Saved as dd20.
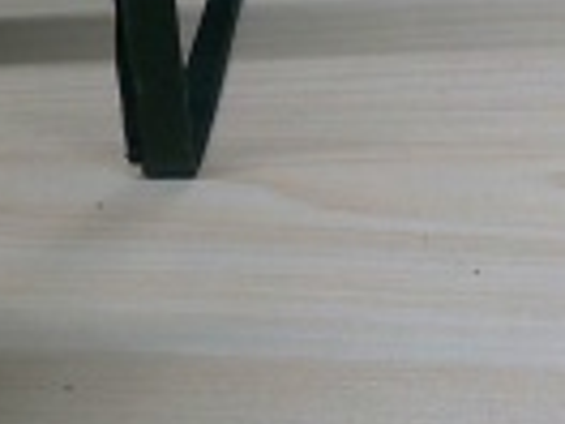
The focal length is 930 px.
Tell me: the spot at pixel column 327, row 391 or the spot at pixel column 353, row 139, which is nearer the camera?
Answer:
The spot at pixel column 327, row 391 is closer.
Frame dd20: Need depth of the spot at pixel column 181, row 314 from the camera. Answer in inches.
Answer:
Depth: 7.8 inches.
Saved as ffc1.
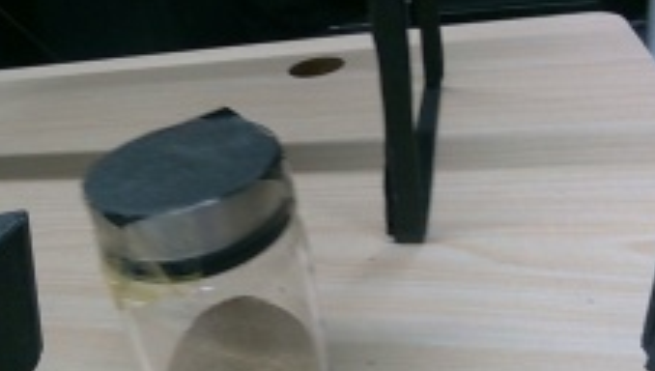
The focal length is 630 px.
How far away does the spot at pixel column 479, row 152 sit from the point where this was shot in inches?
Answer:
14.6 inches or so.
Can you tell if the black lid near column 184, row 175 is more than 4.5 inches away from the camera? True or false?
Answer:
True
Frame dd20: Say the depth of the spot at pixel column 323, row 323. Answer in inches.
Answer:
It's about 7.6 inches away.
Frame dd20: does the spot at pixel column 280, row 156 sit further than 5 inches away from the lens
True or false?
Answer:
True
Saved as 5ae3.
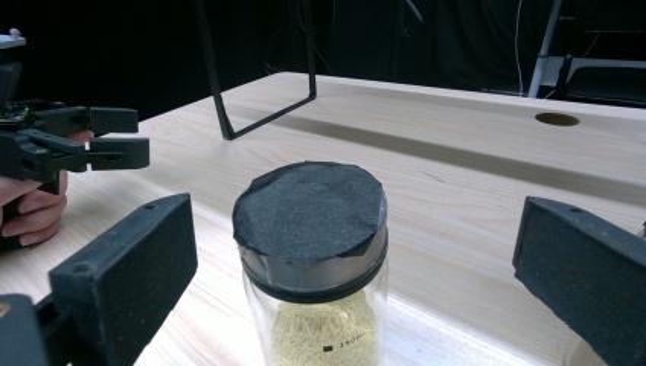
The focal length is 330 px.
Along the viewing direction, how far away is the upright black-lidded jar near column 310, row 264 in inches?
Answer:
Its depth is about 3.8 inches.
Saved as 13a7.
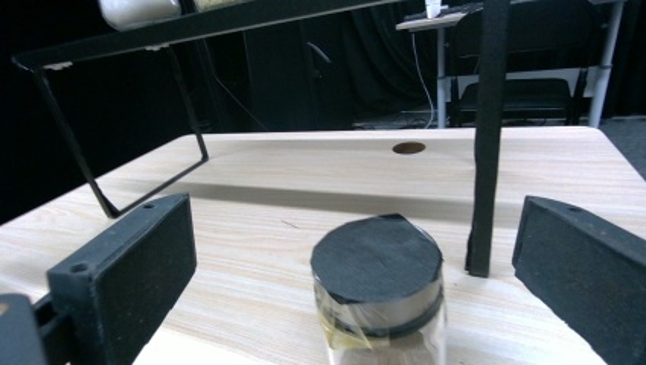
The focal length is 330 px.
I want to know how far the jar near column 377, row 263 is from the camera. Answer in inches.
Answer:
It's about 5.3 inches away.
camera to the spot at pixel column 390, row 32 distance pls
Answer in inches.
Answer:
Looks like 84.1 inches.
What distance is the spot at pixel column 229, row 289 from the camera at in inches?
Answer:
Roughly 11.4 inches from the viewpoint.
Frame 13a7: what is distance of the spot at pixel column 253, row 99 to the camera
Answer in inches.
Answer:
It's roughly 75.3 inches from the lens.
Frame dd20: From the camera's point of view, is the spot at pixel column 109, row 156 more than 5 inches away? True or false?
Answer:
True
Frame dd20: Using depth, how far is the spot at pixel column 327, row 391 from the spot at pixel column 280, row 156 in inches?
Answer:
It comes to 3.4 inches.
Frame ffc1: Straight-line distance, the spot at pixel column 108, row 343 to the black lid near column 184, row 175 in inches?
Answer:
That's roughly 5.6 inches.
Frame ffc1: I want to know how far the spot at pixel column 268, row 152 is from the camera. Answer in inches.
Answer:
That's 6.5 inches.
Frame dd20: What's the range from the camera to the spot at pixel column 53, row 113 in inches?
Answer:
The camera is 10.9 inches from the spot at pixel column 53, row 113.
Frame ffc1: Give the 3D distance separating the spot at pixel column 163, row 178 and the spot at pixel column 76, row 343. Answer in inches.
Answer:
My estimate is 5.9 inches.
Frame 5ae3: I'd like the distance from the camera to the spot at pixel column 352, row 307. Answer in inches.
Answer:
4.4 inches from the camera.
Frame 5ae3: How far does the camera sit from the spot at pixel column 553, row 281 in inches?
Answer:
It's 3.1 inches away.
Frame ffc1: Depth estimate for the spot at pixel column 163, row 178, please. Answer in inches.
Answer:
6.3 inches or so.
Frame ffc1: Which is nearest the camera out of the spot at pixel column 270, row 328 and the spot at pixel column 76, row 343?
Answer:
It's the spot at pixel column 270, row 328.
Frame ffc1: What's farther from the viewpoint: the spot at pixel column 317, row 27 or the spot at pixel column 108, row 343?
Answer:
My answer is the spot at pixel column 317, row 27.
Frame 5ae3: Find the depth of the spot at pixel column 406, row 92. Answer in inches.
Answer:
The camera is 22.5 inches from the spot at pixel column 406, row 92.
